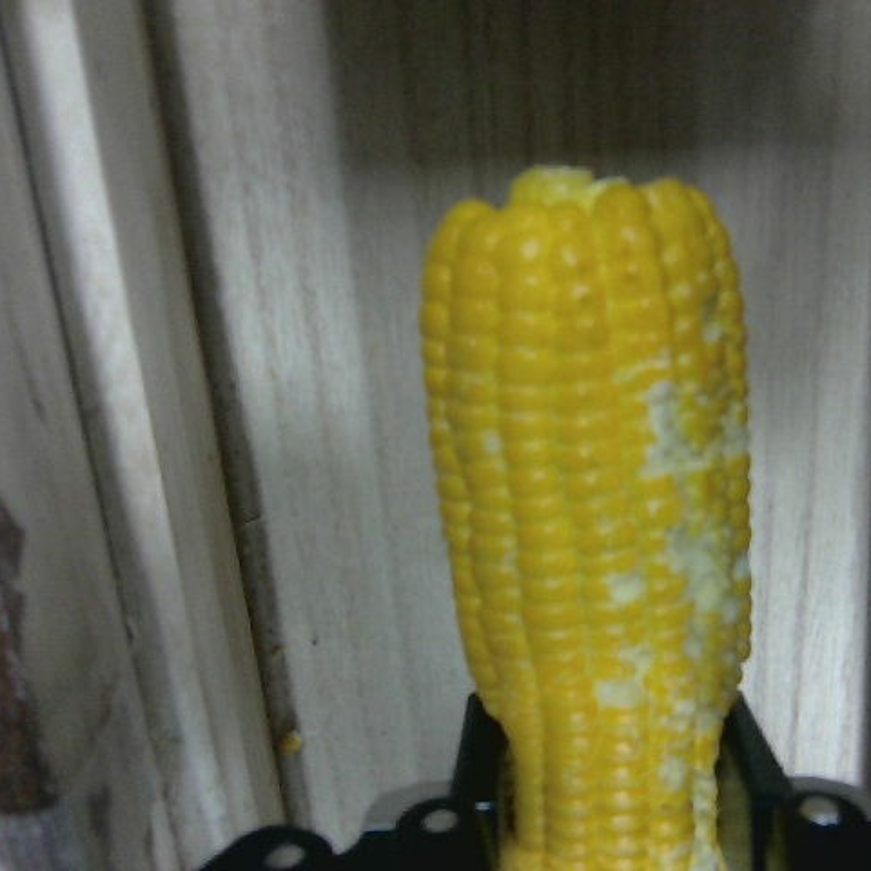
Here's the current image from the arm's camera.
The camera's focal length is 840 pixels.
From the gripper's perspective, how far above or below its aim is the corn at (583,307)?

Jog 0.080 m up.

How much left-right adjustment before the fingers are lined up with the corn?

It's 0.006 m to the left.

